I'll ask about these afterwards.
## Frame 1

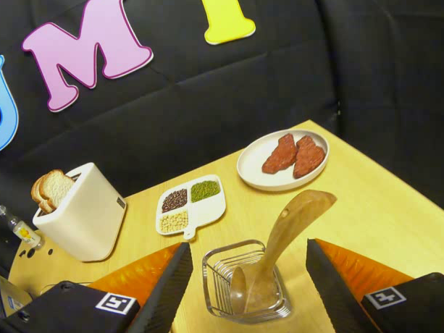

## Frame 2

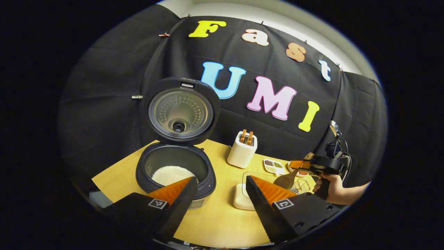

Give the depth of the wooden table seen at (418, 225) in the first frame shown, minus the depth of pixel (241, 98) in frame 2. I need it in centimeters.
-56.1 centimeters
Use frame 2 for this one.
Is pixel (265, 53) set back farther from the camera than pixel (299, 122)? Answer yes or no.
No
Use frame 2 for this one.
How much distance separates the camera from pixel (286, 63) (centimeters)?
Approximately 64.3 centimeters
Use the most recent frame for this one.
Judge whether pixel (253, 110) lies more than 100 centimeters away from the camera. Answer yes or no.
No
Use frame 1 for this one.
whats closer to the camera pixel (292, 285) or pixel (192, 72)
Pixel (292, 285)
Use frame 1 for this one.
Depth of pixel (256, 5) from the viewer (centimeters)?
Approximately 54.6 centimeters
